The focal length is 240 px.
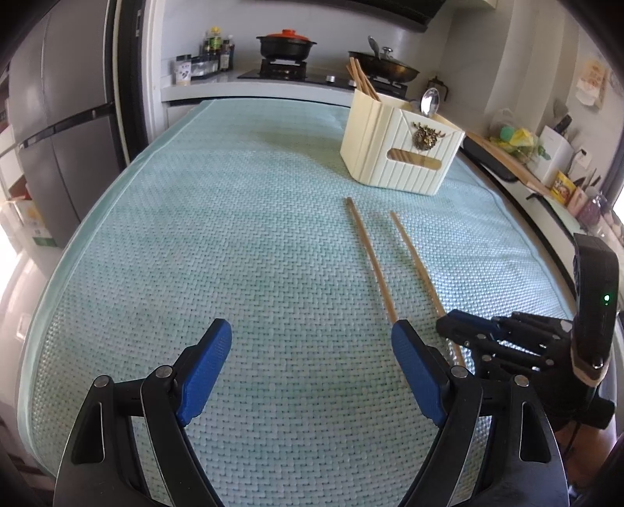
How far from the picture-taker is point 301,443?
0.117 metres

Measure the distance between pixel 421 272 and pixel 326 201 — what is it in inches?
5.47

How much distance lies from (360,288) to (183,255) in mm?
164

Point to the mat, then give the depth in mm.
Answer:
(233,254), 212 mm

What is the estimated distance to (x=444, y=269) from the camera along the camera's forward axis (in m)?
0.242

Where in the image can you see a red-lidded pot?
(286,40)

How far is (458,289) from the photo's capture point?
0.739ft

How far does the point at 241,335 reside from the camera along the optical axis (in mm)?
162

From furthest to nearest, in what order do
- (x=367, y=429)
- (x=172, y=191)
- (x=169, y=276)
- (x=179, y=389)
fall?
(x=172, y=191) → (x=169, y=276) → (x=367, y=429) → (x=179, y=389)

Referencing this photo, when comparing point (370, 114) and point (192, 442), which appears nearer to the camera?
point (192, 442)

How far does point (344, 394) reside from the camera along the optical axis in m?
0.143

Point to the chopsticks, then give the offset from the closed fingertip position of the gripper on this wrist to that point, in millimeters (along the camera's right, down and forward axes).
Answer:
(374, 263), offset (63, -30, 97)

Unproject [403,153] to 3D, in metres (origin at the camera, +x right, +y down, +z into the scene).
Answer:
(0.129, -0.145, 0.291)

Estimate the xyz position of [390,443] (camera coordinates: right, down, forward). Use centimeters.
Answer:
(5.4, 12.4, 12.0)

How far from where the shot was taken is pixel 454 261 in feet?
0.840

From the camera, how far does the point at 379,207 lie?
0.293 meters

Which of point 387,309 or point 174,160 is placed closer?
point 387,309

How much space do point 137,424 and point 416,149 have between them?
41.2cm

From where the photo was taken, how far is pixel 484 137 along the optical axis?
29.90 inches

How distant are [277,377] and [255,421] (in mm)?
34

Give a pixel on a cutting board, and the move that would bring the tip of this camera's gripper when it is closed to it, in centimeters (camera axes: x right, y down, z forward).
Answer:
[503, 160], offset (54.9, -31.4, 34.5)
